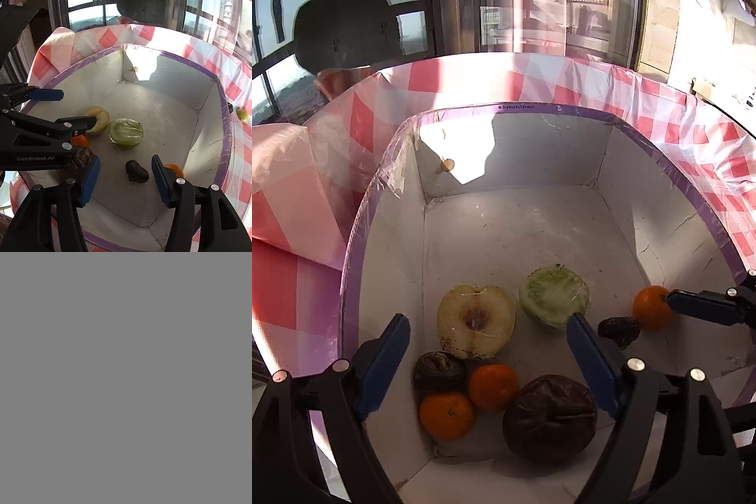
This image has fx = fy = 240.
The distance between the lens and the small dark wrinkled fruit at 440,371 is 0.152 metres.
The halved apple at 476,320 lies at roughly 0.178 metres from the camera.
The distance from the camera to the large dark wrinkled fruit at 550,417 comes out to 0.116 metres.
